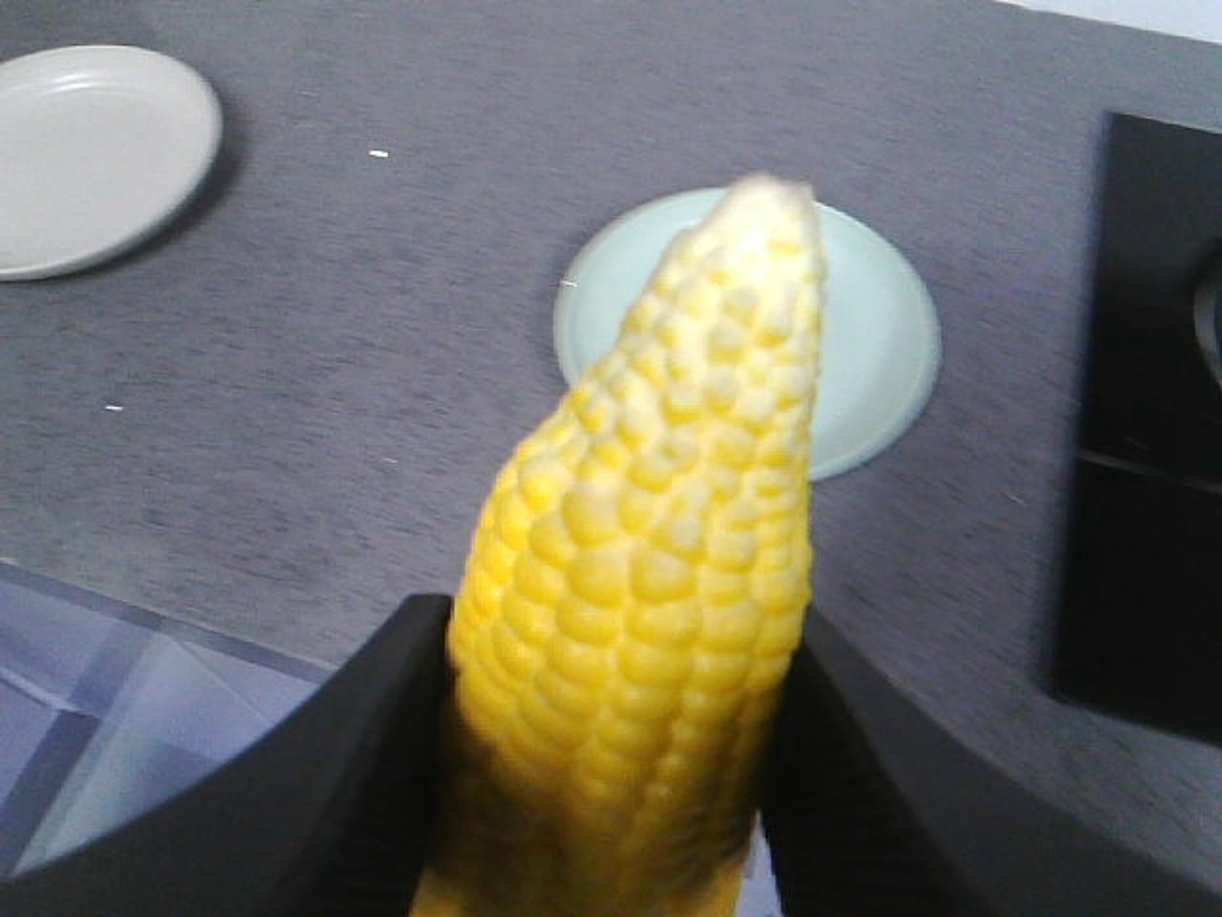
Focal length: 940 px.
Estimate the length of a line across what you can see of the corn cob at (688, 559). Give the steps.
Physical size ≈ 3.7 cm
Opposite edges: (476, 531), (809, 575)
Apparent size = √((809 - 476)² + (575 - 531)²) = 336 px
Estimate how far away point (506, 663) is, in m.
0.10
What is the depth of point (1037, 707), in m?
0.42
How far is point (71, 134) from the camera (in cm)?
62.7
